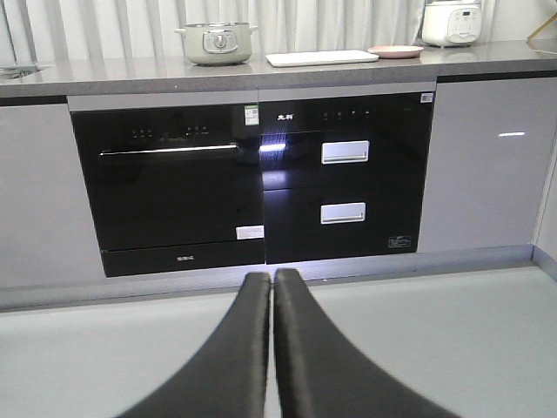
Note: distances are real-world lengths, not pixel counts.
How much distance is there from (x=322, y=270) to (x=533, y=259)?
0.85 m

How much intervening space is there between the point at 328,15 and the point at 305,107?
2.348ft

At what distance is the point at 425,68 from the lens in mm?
1379

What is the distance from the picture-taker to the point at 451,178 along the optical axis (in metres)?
1.56

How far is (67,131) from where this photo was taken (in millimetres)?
1350

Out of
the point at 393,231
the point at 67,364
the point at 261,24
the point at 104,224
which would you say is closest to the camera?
the point at 67,364

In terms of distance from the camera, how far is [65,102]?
1.32m

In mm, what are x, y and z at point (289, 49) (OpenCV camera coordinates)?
(94, -636, 1945)

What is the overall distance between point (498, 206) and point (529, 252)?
0.29 metres

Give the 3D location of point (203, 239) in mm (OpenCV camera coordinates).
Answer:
(-236, 178, 1560)

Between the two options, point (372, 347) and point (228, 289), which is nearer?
point (372, 347)

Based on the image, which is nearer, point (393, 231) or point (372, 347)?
point (372, 347)

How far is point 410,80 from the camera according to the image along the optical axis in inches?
55.02

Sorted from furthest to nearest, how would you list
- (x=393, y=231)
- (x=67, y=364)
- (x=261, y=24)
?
(x=261, y=24), (x=393, y=231), (x=67, y=364)

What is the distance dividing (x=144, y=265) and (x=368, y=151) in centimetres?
89.6

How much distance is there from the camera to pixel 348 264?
66.01 inches

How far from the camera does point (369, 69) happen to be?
4.470 ft

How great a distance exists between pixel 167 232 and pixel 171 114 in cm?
42.6

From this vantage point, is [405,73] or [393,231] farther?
[393,231]

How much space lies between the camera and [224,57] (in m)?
1.49

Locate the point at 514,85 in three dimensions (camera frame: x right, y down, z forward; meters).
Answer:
(0.812, -0.346, 1.433)

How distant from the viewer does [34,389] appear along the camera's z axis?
125.0 cm

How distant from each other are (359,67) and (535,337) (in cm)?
101.8
